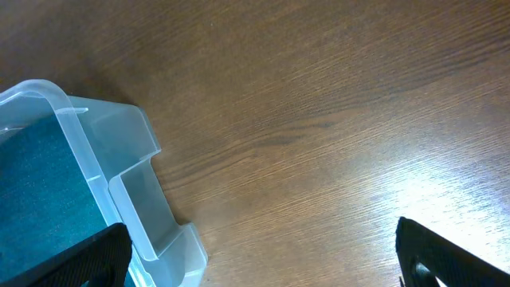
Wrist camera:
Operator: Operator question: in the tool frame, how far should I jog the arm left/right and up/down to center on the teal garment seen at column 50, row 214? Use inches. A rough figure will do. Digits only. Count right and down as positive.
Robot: (-8, 4)
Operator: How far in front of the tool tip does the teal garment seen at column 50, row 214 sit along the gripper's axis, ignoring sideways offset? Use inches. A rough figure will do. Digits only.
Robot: 5
